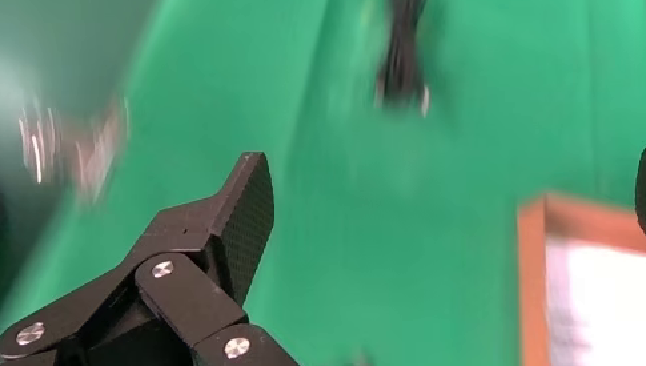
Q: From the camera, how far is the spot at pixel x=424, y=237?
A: 53 cm
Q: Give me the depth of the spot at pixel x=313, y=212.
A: 51 cm
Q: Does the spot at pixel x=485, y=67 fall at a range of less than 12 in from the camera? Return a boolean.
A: false
